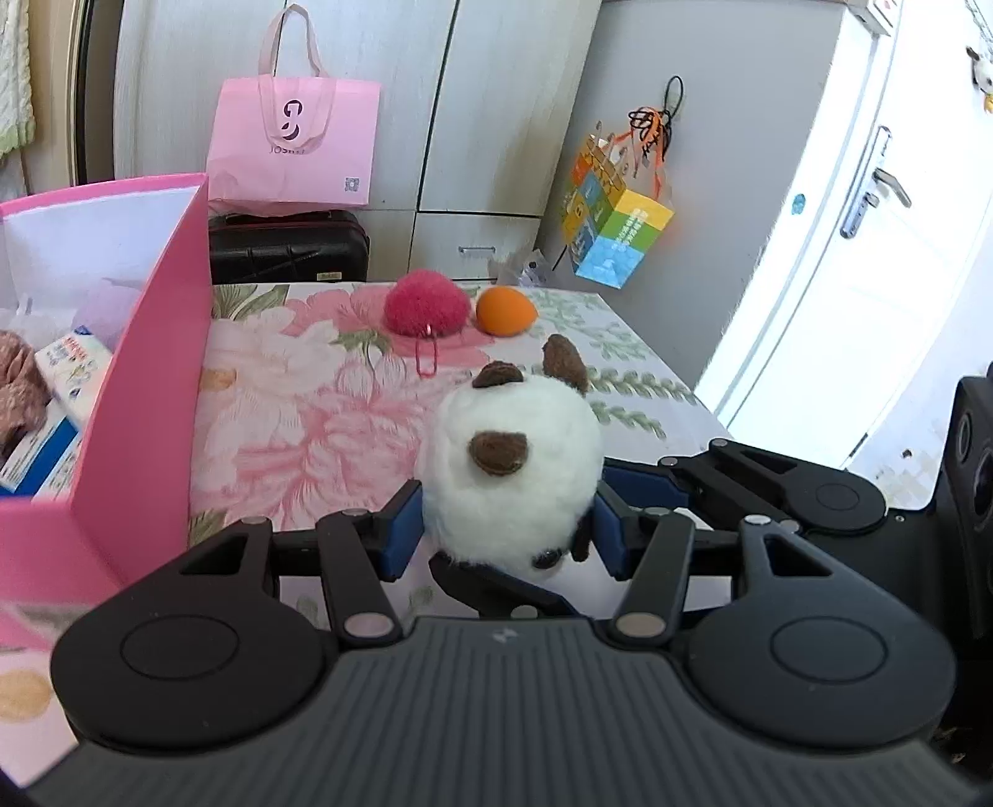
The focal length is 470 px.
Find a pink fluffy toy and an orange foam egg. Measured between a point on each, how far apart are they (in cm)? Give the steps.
Pink fluffy toy: at (426, 306), depth: about 33.7 cm
Orange foam egg: at (504, 312), depth: about 36.4 cm
Offset in the image plane: about 5.8 cm
Depth offset = 36.4 - 33.7 = 2.7 cm
Straight-line distance = sqrt(offset in the image plane^2 + depth offset^2) = sqrt(5.8^2 + 2.7^2) = 6.4 cm
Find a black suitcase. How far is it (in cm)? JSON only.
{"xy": [326, 244], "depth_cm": 76.3}
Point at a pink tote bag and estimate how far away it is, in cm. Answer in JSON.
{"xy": [291, 144], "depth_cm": 69.0}
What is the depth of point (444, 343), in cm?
35.4
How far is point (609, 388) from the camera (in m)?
0.359
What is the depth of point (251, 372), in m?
0.276
